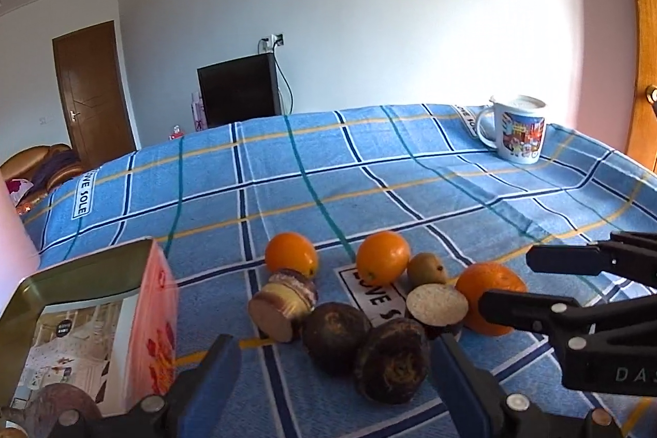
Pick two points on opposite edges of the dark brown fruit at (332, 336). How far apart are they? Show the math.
Actual span ~ 3.7 cm
Endpoints: (318, 367), (347, 304)
Apparent span = sqrt((347 - 318)**2 + (367 - 304)**2) = 69 px
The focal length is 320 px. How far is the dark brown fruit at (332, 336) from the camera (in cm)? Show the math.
Distance = focal length * actual span / apparent span = 320 * 3.7 / 69 = 17.2 cm
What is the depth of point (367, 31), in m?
1.145
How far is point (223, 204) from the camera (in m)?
0.335
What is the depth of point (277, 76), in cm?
153.0
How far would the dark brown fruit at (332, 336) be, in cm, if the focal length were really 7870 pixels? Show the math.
Distance = focal length * actual span / apparent span = 7870 * 3.7 / 69 = 422.0 cm
